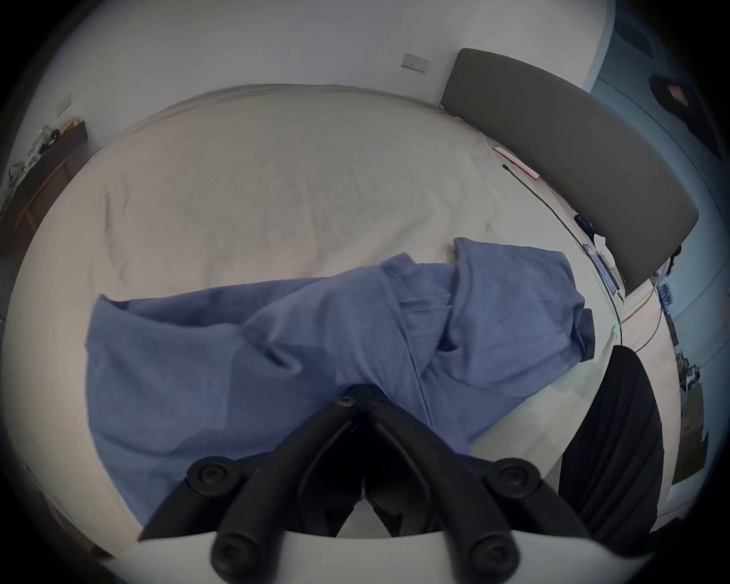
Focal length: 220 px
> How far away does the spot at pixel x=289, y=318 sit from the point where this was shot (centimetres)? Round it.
12 cm, roughly.
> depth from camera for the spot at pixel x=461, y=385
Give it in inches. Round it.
Roughly 6 in from the viewpoint.
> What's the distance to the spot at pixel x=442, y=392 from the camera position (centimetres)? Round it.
13 cm, roughly.
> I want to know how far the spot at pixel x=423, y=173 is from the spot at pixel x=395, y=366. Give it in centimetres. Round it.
Approximately 30 cm.
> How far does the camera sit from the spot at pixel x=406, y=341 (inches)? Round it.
Depth: 5 in.
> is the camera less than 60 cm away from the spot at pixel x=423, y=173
yes
